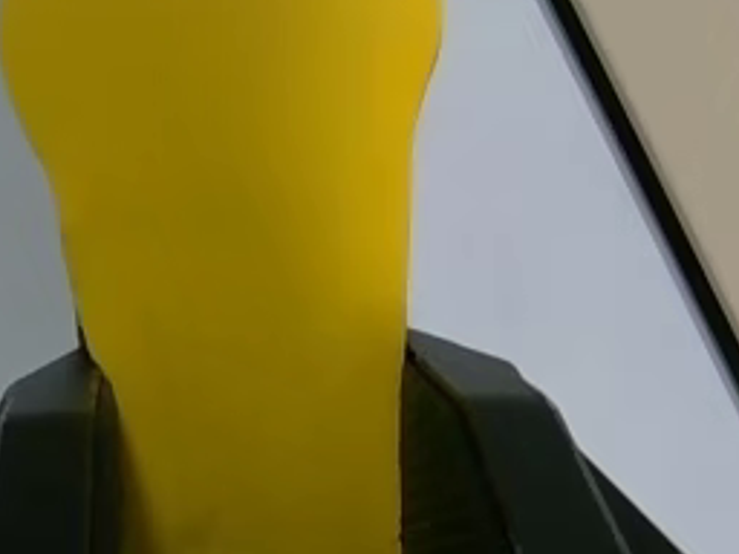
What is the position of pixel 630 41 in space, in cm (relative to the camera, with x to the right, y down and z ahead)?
(4.5, -4.2, 21.4)

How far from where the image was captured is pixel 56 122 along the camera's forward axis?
0.299 ft

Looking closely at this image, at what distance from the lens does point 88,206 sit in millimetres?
91

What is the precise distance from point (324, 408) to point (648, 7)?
0.476ft

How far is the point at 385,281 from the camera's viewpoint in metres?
0.10

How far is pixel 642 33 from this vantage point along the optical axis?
215mm

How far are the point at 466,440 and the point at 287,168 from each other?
27 millimetres

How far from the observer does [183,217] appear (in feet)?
0.30

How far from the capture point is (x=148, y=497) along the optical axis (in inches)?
3.54

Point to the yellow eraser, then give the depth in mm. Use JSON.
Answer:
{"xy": [223, 163], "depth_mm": 92}

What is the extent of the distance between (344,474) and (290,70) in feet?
0.11

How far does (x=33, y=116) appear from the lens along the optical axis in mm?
91

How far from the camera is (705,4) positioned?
0.719ft

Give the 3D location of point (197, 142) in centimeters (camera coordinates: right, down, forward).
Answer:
(-1.4, -1.1, 9.2)
